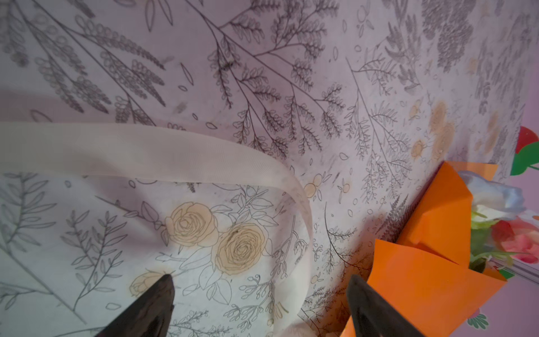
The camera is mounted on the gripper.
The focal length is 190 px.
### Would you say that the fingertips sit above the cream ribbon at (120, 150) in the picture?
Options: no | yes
no

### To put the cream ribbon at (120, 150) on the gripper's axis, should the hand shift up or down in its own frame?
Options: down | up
up

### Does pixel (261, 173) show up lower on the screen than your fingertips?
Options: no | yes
no

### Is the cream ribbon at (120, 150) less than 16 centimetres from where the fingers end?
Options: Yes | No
Yes

